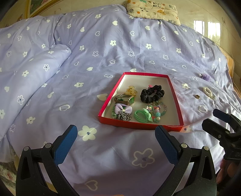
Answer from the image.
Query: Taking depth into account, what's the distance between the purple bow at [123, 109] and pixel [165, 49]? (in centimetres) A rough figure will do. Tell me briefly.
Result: Around 58 centimeters.
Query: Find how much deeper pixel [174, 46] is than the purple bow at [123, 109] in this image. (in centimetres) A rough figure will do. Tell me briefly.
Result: Just about 26 centimeters.
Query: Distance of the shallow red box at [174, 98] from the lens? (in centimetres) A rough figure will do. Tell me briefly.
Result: Approximately 25 centimeters.
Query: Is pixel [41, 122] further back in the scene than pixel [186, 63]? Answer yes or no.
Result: No.
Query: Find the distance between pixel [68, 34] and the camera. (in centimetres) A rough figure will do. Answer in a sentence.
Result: It's roughly 53 centimeters from the lens.
